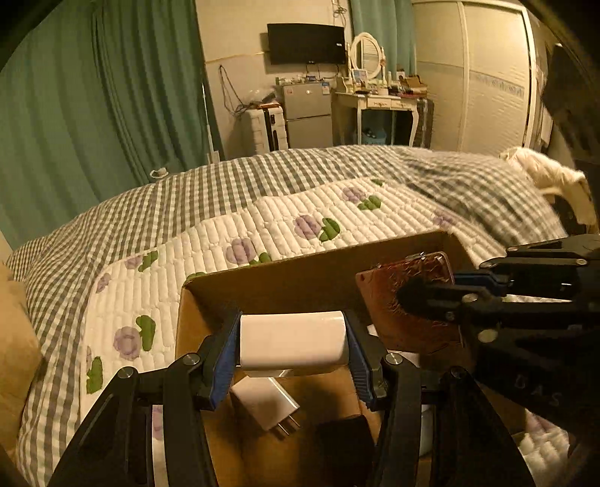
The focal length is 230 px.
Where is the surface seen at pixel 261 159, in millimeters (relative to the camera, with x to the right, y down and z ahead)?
(-65, -212, 471)

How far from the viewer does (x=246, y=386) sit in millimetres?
183

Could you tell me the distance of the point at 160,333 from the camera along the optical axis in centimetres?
23.3

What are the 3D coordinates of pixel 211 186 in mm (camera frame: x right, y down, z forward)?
(-158, -138, 423)

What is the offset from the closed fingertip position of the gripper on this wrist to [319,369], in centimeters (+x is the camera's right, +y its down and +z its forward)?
(1.4, 1.9, -3.1)

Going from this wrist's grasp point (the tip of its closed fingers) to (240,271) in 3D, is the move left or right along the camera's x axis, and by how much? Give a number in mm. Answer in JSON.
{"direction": "left", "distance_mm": 35}

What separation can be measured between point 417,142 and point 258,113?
170.6cm

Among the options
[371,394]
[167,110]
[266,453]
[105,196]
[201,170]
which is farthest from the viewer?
[167,110]

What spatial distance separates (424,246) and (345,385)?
0.488 feet

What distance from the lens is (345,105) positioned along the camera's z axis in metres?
1.727

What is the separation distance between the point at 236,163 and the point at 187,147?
1.825 meters

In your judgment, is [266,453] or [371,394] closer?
[371,394]

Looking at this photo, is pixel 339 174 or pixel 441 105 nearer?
pixel 339 174

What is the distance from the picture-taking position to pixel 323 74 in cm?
169.3

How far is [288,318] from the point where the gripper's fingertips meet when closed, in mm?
27

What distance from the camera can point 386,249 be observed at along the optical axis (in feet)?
0.546

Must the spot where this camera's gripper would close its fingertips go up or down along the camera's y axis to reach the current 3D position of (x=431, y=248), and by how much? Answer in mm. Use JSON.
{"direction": "up", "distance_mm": 42}

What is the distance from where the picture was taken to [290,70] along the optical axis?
1.609 m

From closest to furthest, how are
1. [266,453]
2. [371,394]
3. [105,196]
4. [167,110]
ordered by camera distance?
1. [371,394]
2. [266,453]
3. [105,196]
4. [167,110]

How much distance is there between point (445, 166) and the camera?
35.3cm

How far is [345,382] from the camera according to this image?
19.7cm

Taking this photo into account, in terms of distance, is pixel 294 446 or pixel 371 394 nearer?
pixel 371 394

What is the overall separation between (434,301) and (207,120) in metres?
2.259

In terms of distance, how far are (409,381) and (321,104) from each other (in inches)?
81.28

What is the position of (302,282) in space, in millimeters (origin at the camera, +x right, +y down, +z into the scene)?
(8, 21, 179)

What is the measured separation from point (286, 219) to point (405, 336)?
249 mm

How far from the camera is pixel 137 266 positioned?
306 millimetres
